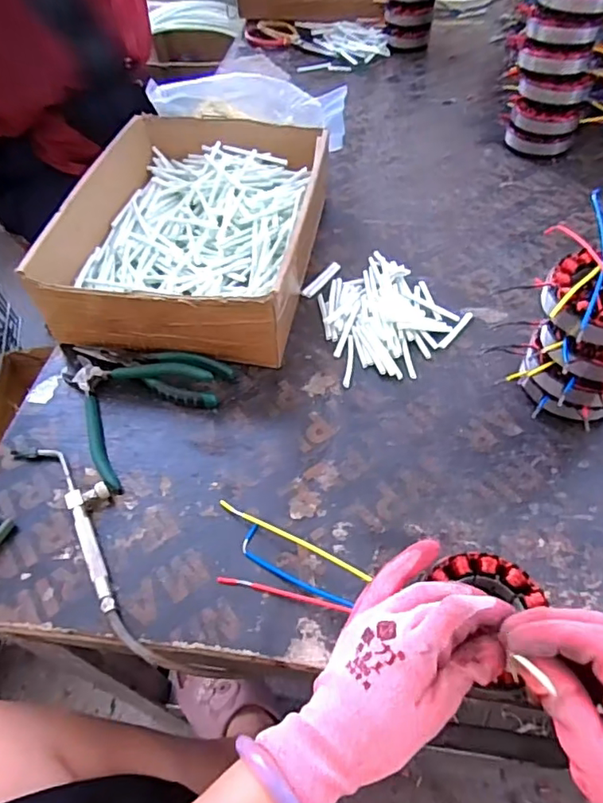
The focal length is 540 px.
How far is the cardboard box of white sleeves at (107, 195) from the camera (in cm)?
60.4
